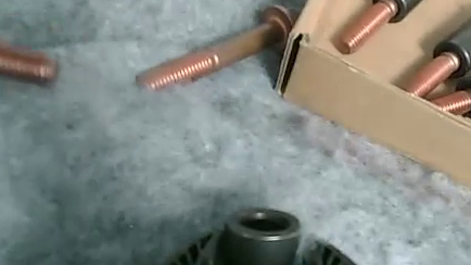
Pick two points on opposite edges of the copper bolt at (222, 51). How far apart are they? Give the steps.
True span ≈ 6.6 cm
Edge pixels: (151, 88), (291, 16)
Span in the image = √((291 - 151)² + (88 - 16)²) = 157 px
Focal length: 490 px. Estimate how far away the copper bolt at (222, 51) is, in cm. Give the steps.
Depth = focal length · true span / span in the image = 490 · 6.6 / 157 = 20.6 cm
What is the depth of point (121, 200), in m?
0.171
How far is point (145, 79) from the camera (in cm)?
19.2
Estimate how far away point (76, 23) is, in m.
0.197
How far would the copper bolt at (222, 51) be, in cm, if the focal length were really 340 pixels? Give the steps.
Depth = focal length · true span / span in the image = 340 · 6.6 / 157 = 14.3 cm
